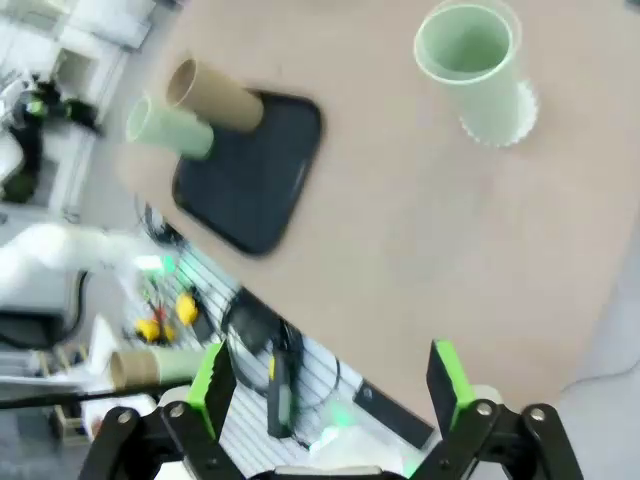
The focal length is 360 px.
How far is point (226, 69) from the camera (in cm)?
68.3
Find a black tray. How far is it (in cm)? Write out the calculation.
Position in the image: (241, 192)
Opposite edges: (216, 232), (274, 93)
Span in the image = √((274 − 216)² + (232 − 93)²) = 151 px
Real span ≈ 26.5 cm
Depth = focal length × real span ÷ span in the image = 360 × 26.5 ÷ 151 = 63.2 cm
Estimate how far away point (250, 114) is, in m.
0.576
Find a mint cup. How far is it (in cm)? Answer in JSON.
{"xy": [467, 42], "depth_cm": 29.0}
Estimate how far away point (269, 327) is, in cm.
72.1
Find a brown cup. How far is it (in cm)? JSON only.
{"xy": [198, 89], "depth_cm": 47.3}
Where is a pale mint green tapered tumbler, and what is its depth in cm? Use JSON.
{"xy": [158, 124], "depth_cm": 55.7}
